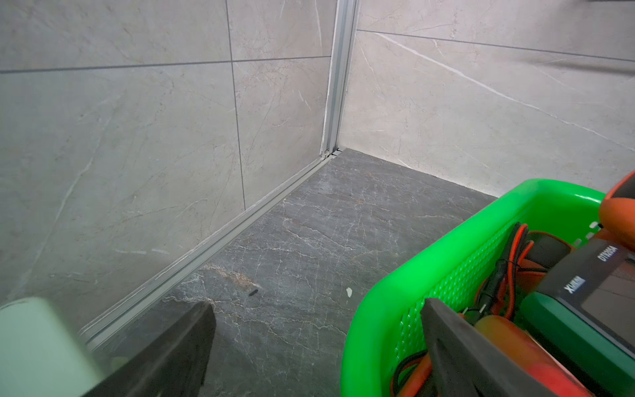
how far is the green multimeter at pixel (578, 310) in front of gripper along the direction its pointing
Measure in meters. Still 0.020 meters.
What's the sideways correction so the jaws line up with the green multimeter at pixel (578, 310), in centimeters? Maybe 14.6 centimeters to the right.
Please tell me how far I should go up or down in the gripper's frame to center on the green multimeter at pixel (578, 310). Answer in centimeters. It's 2.5 centimeters down.
